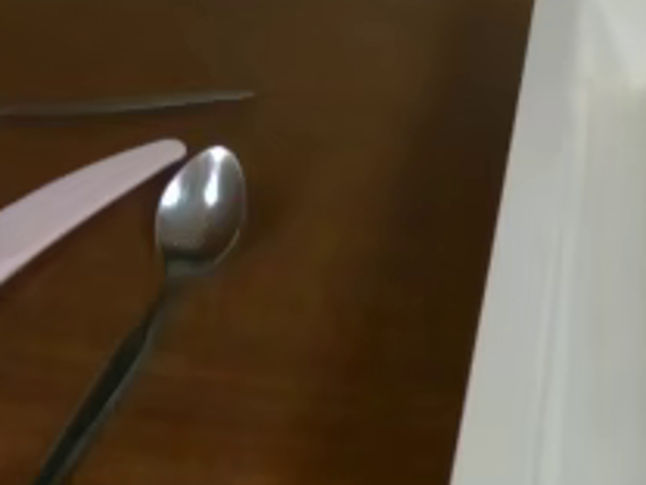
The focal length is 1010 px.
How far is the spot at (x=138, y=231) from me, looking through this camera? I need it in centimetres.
about 34.6 centimetres
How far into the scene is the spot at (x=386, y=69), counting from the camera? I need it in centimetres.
about 41.9 centimetres
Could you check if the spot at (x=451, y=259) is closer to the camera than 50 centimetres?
yes
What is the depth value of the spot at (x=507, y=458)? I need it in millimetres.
about 216 millimetres
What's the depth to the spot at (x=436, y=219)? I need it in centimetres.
about 35.3 centimetres
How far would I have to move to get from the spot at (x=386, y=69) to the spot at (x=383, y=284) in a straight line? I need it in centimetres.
about 12.3 centimetres
